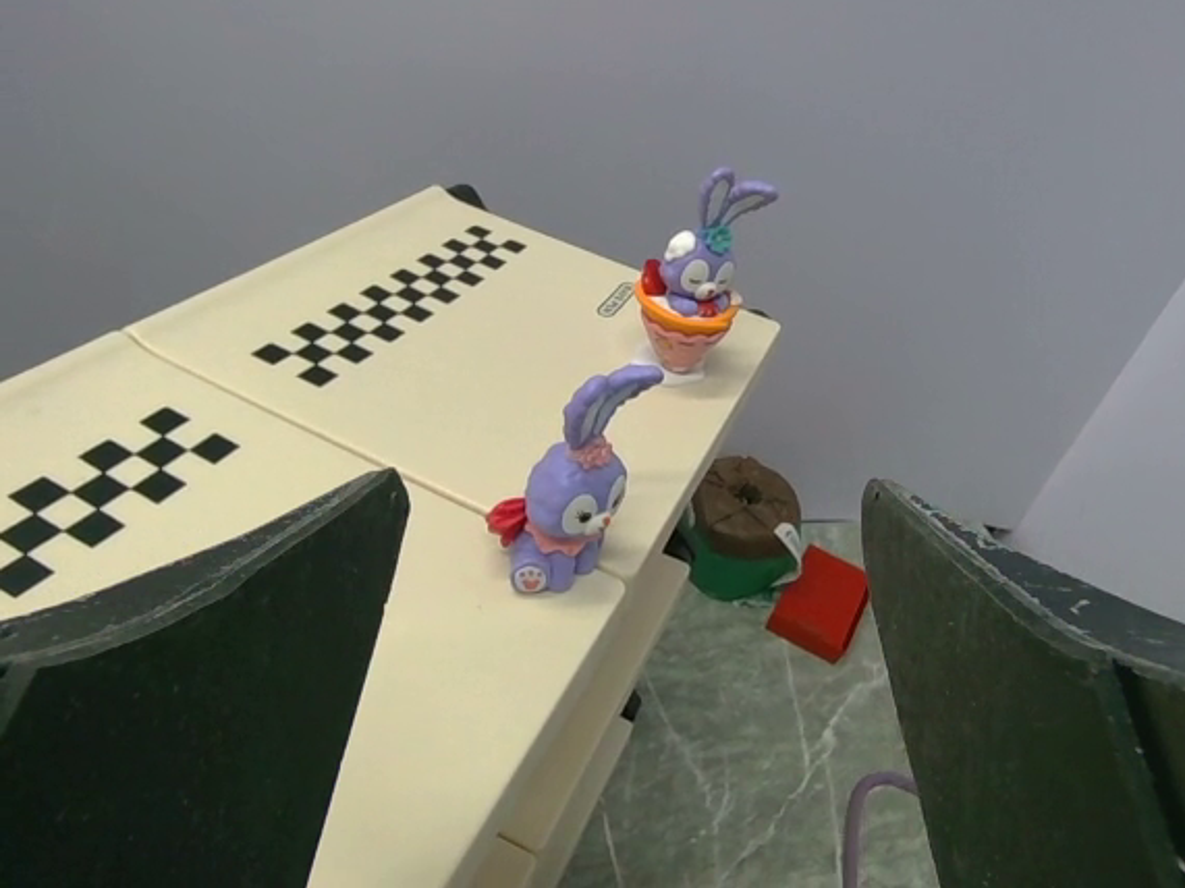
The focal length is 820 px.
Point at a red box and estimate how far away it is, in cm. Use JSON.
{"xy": [818, 608], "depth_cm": 86.6}
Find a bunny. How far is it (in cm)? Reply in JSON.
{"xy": [550, 528], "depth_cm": 26.2}
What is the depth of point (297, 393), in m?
0.339
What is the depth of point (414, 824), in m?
0.211
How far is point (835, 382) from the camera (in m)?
0.895
